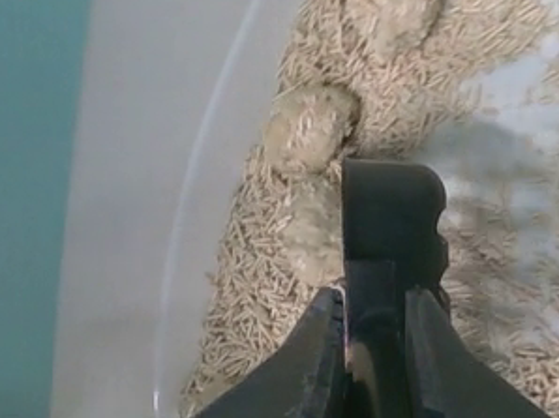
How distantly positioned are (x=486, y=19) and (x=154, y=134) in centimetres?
12.0

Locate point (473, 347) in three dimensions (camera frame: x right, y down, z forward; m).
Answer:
(0.065, 0.046, 0.237)

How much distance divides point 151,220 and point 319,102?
0.076 m

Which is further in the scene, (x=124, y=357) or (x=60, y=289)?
(x=124, y=357)

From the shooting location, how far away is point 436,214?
0.181 metres

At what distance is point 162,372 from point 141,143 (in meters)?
0.099

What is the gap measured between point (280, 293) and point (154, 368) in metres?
0.061

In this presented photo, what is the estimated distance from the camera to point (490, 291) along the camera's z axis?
0.766 feet

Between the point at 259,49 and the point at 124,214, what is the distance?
7.7 centimetres

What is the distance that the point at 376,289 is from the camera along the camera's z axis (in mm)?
155

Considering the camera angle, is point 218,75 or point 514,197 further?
point 218,75

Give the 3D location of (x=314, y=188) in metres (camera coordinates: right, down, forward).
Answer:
(0.014, -0.008, 0.283)

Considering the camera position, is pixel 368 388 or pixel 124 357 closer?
pixel 368 388

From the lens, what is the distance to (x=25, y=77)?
0.220 meters

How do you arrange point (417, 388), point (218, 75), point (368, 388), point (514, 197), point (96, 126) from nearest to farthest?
point (417, 388) < point (368, 388) < point (514, 197) < point (96, 126) < point (218, 75)

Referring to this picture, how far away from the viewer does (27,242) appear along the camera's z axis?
242 millimetres

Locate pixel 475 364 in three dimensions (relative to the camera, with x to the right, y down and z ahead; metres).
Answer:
(0.027, 0.022, 0.099)

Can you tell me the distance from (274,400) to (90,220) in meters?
0.185

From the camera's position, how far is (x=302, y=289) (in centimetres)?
28.7

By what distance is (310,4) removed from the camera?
0.273 meters

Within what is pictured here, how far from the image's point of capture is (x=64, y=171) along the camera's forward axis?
0.809 ft

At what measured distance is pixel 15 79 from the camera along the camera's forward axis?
21.6 centimetres

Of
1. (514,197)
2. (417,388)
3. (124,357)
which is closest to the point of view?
(417,388)
